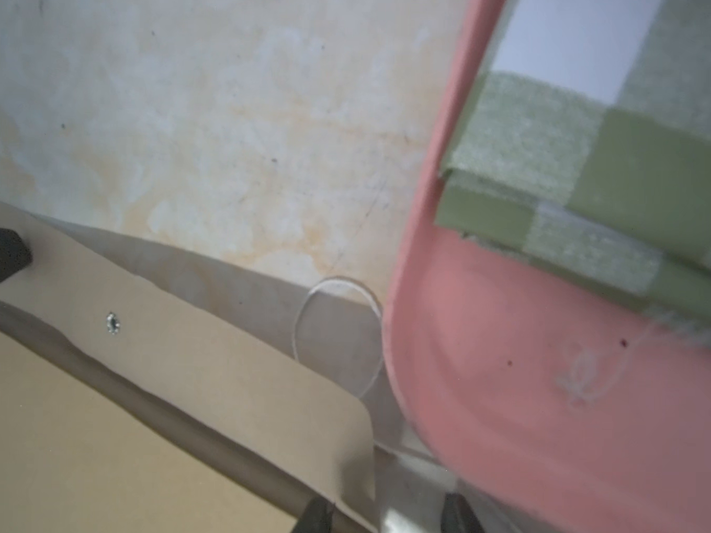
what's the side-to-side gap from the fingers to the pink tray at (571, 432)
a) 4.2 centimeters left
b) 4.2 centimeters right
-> b) 4.2 centimeters right
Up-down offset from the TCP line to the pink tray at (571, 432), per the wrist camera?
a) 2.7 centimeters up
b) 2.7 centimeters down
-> a) 2.7 centimeters up
